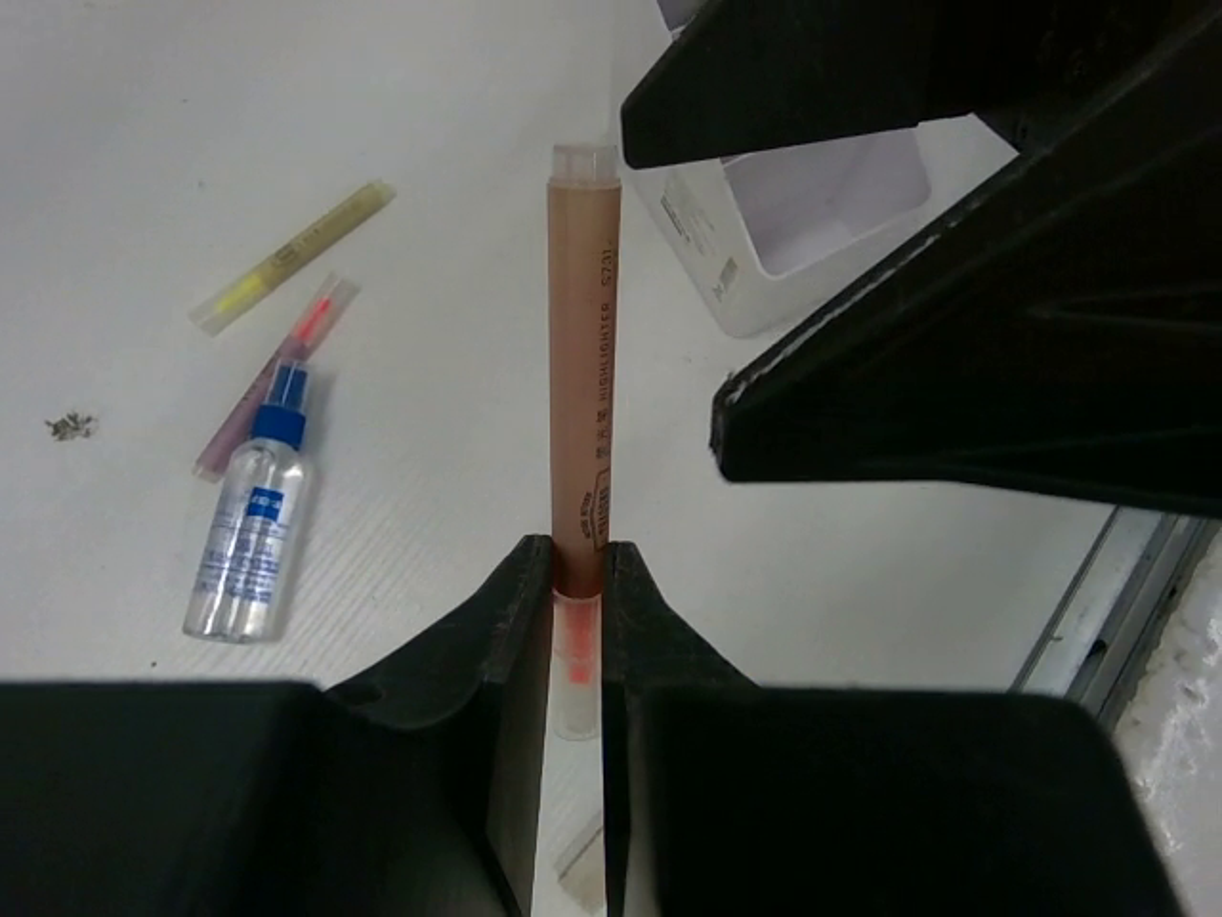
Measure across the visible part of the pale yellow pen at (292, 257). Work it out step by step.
True size ≈ 12.1 cm
Edges: (198, 326), (391, 185)
Apparent size = sqrt((391 - 198)^2 + (326 - 185)^2) = 239 px
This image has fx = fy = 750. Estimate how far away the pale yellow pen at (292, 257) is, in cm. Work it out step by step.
Depth = focal length * true size / apparent size = 750 * 12.1 / 239 = 38.0 cm
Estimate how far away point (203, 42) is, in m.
0.406
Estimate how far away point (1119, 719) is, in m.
0.355
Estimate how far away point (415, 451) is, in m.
0.363
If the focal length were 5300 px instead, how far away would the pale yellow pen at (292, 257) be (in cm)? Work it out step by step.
Depth = focal length * true size / apparent size = 5300 * 12.1 / 239 = 268.3 cm
